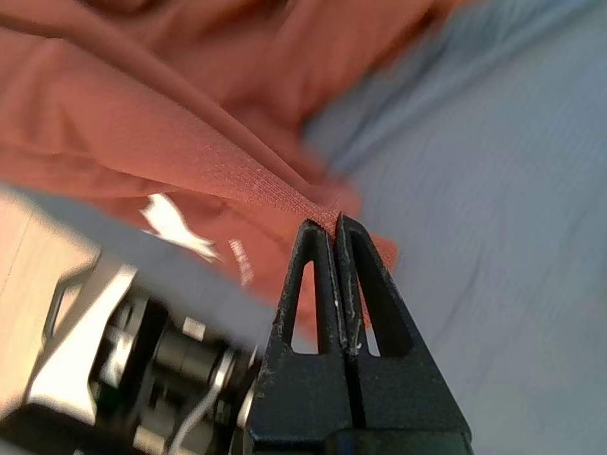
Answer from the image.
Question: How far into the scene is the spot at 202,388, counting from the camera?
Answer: Seen from the camera, the spot at 202,388 lies at a depth of 86.0 cm.

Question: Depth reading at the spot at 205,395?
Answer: The picture puts the spot at 205,395 at a depth of 85.7 cm.

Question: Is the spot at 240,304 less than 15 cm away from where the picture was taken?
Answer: No.

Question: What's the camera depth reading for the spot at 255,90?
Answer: The camera depth at the spot at 255,90 is 28.2 cm.

